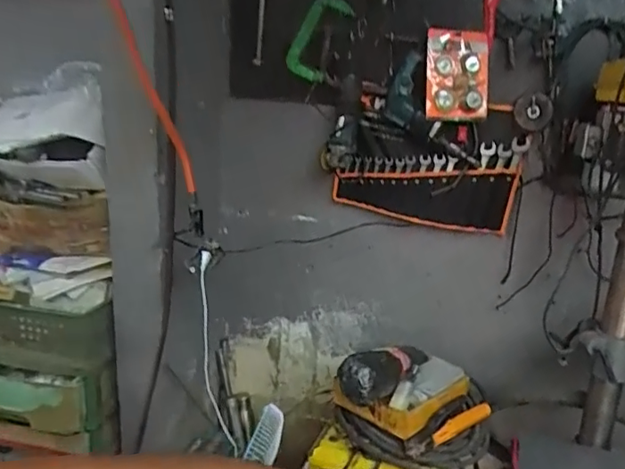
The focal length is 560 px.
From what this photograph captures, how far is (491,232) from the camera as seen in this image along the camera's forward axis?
1546 mm

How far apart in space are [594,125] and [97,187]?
1310 millimetres

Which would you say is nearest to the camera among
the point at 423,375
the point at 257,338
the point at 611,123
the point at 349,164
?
the point at 611,123

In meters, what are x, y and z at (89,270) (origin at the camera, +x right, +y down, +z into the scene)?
(-0.637, 0.103, 1.629)

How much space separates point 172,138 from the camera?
1.63m

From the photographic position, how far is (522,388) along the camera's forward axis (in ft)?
5.32

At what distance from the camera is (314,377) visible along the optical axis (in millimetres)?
1857

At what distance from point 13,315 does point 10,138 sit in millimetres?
517

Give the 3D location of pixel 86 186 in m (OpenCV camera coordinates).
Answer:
(-0.641, -0.136, 1.622)

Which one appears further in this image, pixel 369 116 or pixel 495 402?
pixel 495 402

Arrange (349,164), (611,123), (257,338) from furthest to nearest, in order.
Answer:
1. (257,338)
2. (349,164)
3. (611,123)

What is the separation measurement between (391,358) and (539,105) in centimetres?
73.0

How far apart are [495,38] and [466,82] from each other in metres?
0.12

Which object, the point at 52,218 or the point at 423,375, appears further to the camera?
the point at 52,218

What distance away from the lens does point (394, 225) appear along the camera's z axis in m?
1.61

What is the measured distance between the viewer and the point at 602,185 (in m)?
1.18

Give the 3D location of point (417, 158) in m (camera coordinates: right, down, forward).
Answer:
(0.286, -0.207, 1.505)

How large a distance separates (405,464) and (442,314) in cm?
53.1

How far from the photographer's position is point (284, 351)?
5.960ft

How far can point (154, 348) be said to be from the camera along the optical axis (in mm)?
1619

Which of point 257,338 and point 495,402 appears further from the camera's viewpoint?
point 257,338

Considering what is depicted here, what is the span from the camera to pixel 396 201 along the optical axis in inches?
62.81

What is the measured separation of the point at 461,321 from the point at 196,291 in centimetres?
78.0
